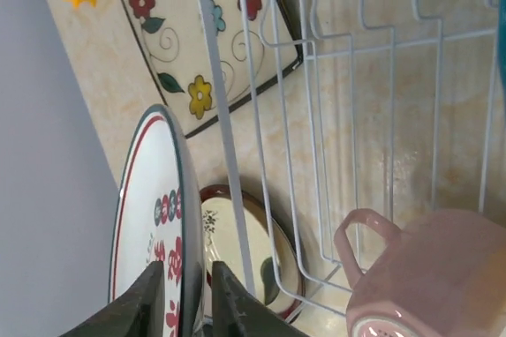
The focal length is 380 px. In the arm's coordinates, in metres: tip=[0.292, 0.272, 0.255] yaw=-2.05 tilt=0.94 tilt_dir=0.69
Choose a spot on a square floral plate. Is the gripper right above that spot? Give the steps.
Square floral plate: pixel (158, 213)
Spot straight below the gripper: (444, 138)
Gap right in the picture ~ -0.074 m
Gap up in the picture ~ -0.024 m
Picture right, in the arm's axes = (cos(yaw), sin(yaw)) = (cos(-2.05), sin(-2.05)) = (-0.461, -0.887)
Picture up, in the arm's axes = (-sin(yaw), cos(yaw)) = (0.887, -0.461)
Move = gap right * picture right + gap up * picture up = -0.074 * (-0.461, -0.887) + (-0.024) * (0.887, -0.461) = (0.013, 0.077) m
New position = tip + move = (0.292, 0.272) + (0.013, 0.077) = (0.305, 0.349) m
Length of the move = sqrt(0.013**2 + 0.077**2) = 0.078 m
Lined up (within 0.02 m)? 0.078 >= 0.02, so no
